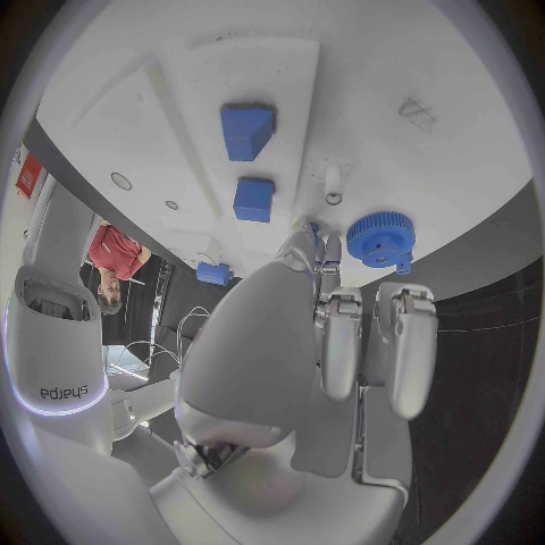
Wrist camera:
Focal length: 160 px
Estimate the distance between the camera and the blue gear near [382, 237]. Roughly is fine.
About 0.10 m
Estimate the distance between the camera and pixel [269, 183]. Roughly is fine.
About 0.09 m
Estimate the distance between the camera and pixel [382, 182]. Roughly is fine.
About 0.08 m
